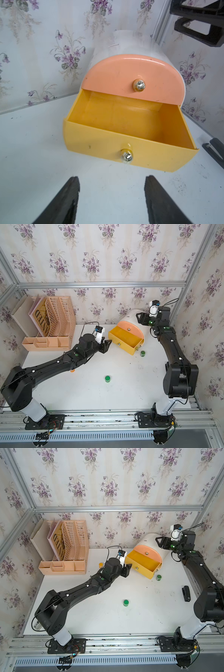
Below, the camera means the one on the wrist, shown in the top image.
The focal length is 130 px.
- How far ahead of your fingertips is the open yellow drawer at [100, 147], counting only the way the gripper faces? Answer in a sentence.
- Along the gripper's pointing direction, the open yellow drawer at [100, 147] lies ahead of the fingertips by 106 millimeters.
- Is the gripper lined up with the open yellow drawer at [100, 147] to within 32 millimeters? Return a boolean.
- False
